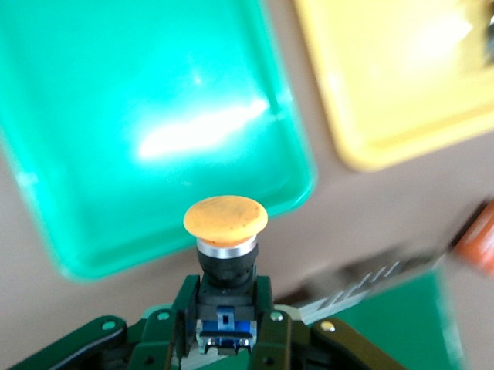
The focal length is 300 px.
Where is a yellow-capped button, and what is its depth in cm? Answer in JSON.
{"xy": [225, 220], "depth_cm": 13.4}
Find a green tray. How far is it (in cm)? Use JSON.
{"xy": [144, 108], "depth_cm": 28.9}
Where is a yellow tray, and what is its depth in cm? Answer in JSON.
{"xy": [404, 68], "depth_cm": 31.5}
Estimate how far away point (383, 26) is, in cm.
30.7
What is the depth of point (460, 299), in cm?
35.3
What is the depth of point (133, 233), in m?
0.299
